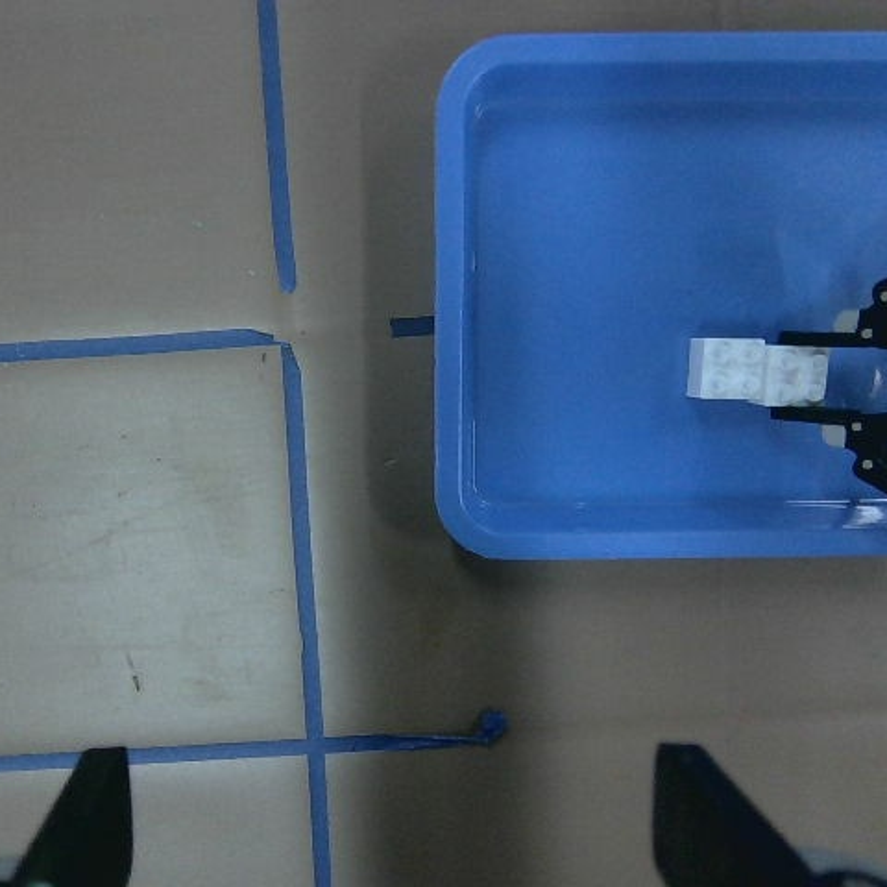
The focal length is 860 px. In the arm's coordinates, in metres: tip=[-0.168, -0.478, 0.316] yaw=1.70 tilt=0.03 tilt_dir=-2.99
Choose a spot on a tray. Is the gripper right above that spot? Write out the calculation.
Tray: pixel (647, 193)
Spot straight below the gripper: (357, 500)
Error right in the image ≈ 0.159 m
Error up in the image ≈ 0.165 m
Image right, in the arm's axes = (cos(yaw), sin(yaw)) = (cos(1.70), sin(1.70)) = (-0.129, 0.992)
Image up, in the arm's axes = (-sin(yaw), cos(yaw)) = (-0.992, -0.129)
Move = error right × image right + error up × image up = 0.159 × (-0.129, 0.992) + 0.165 × (-0.992, -0.129) = (-0.184, 0.136) m
New position = tip + move = (-0.168, -0.478) + (-0.184, 0.136) = (-0.352, -0.342) m
Distance to move = √((-0.184)² + 0.136²) = 0.229 m
Lined up (within 0.02 m)? 0.229 ≥ 0.02, so no
